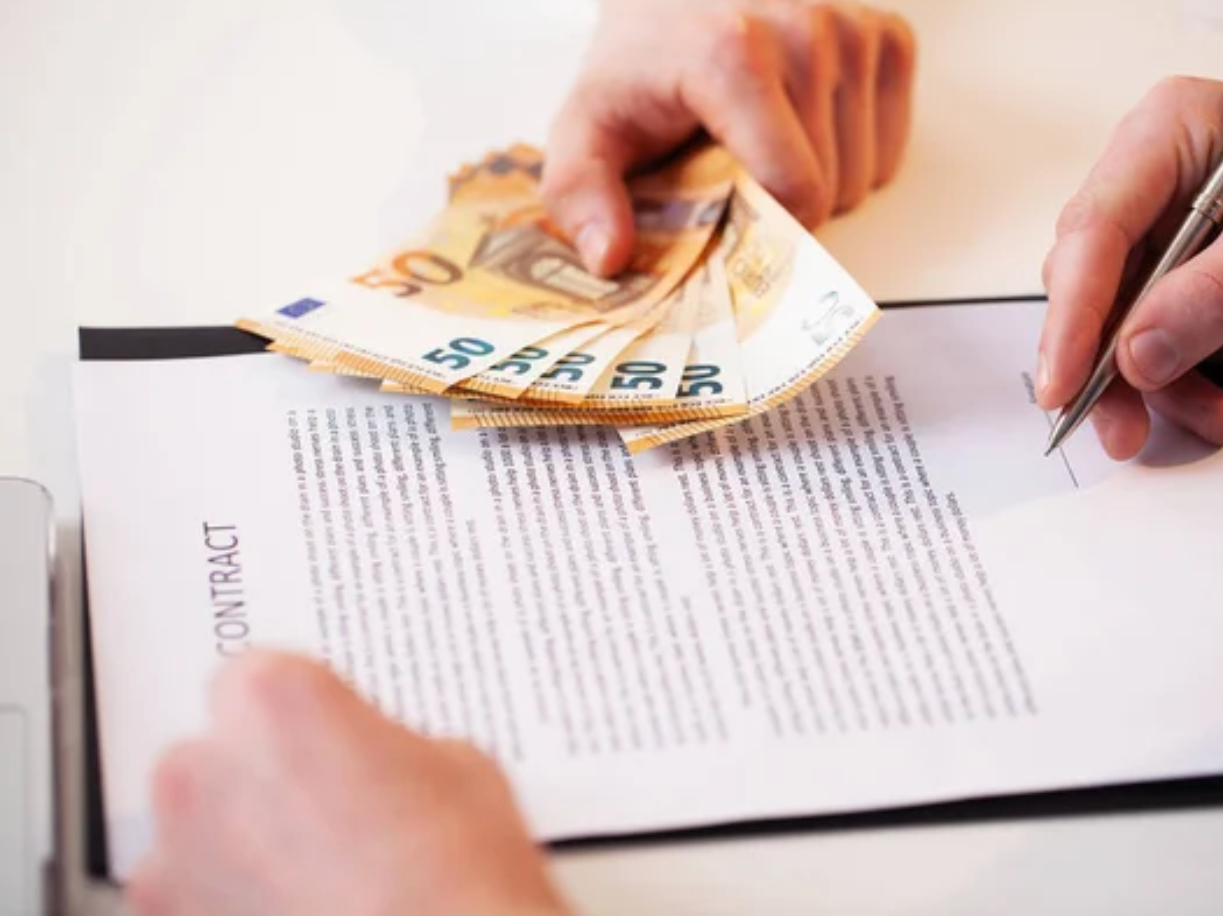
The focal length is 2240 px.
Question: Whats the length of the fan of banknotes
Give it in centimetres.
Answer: about 17.5 centimeters

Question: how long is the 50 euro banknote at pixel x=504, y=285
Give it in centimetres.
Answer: about 13.1 centimeters

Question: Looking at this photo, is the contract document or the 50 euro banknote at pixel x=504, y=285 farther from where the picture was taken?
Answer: the 50 euro banknote

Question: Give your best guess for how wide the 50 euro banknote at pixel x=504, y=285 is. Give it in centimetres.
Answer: about 6.8 centimeters

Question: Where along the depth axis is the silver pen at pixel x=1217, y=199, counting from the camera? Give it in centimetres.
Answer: about 58.9 centimeters

